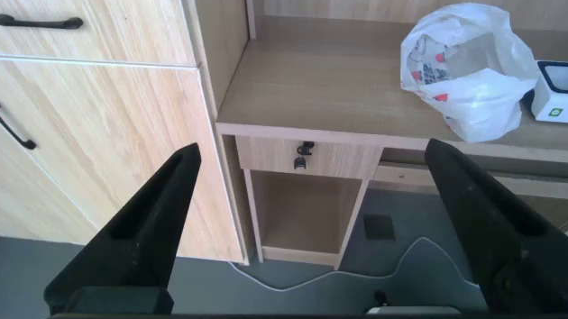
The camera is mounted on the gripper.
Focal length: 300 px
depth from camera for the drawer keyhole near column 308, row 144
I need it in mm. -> About 520 millimetres.
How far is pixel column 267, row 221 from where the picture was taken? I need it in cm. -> It's 91.3 centimetres away.
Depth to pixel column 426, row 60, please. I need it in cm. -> It's about 60.9 centimetres away.
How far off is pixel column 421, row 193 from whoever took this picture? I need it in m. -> Maybe 1.108 metres.
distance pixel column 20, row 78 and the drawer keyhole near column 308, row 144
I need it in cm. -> It's about 46.8 centimetres.
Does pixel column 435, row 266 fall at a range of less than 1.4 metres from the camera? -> yes
